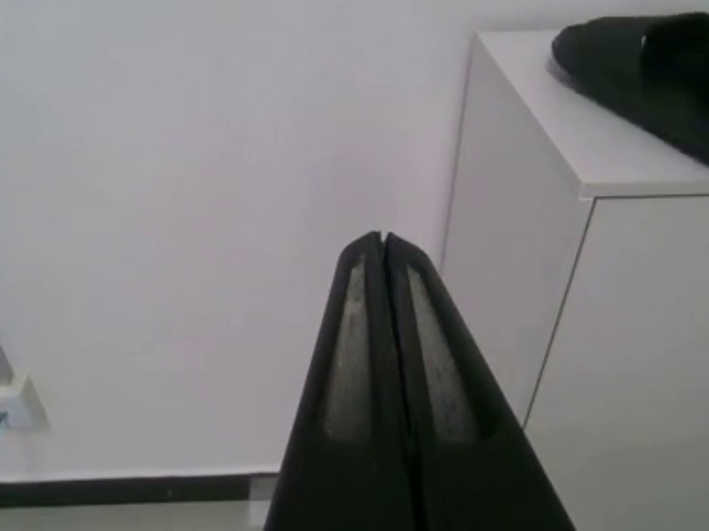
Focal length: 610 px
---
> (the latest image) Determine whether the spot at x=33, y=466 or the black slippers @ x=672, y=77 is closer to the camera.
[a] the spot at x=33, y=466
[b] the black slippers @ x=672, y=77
b
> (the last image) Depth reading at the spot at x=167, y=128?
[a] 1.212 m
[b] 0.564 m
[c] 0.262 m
b
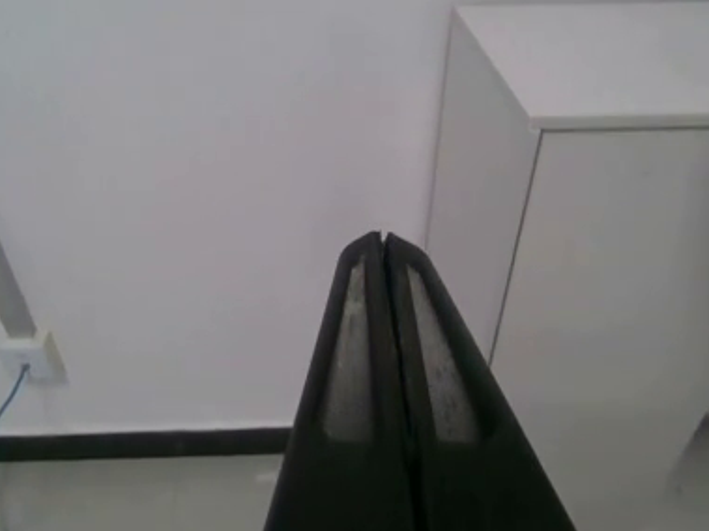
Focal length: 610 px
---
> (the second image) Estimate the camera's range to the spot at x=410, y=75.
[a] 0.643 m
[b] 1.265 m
a
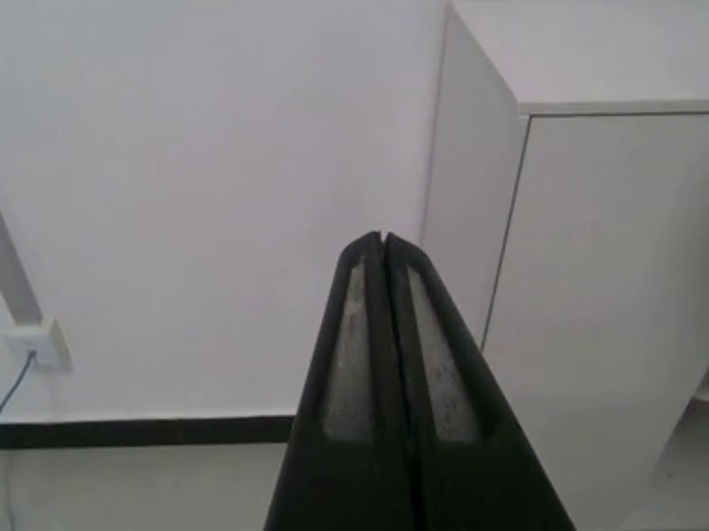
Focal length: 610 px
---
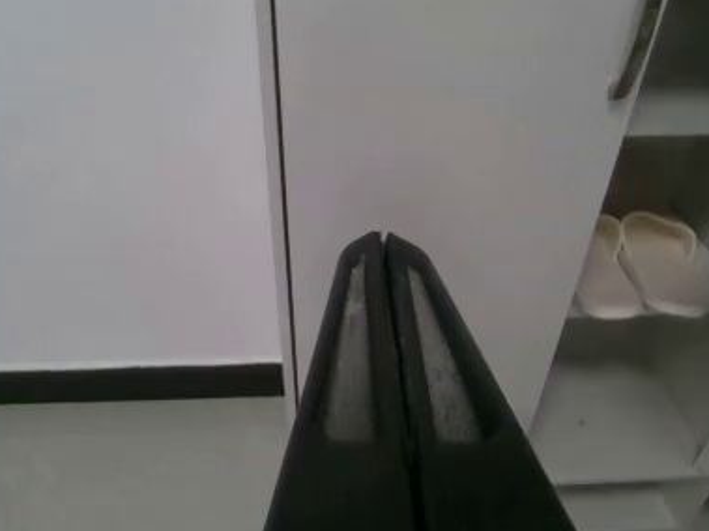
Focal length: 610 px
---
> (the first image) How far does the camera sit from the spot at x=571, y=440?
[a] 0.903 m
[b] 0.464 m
b
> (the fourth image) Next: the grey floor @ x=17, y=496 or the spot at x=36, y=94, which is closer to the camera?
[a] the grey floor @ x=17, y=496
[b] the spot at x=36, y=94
b
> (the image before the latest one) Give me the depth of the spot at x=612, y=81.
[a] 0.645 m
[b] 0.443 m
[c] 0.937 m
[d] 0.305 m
b
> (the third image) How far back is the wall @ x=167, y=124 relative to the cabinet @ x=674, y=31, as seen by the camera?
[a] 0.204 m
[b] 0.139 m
b
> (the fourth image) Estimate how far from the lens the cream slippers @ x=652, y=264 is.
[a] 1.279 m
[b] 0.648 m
b
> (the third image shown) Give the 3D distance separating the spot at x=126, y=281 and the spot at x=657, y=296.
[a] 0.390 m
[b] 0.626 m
b
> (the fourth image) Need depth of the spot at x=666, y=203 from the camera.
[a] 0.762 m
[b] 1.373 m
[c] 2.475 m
a
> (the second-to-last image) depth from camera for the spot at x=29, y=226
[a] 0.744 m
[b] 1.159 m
a
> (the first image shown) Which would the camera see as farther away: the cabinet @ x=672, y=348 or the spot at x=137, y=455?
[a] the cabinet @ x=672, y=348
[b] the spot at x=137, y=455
b
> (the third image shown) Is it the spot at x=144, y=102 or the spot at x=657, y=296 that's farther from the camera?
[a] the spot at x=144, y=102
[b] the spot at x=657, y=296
a
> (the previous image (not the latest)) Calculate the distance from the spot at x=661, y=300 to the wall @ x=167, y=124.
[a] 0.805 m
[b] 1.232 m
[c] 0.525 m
c
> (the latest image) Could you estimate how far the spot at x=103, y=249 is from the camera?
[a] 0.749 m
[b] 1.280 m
a
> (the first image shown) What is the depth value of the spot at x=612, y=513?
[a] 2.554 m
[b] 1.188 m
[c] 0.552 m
c
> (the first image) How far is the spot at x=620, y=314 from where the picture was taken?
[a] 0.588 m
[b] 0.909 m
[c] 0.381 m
c
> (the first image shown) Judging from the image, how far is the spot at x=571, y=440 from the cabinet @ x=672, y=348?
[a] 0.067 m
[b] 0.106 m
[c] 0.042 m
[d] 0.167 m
b
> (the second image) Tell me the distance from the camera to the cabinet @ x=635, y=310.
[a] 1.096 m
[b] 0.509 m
b
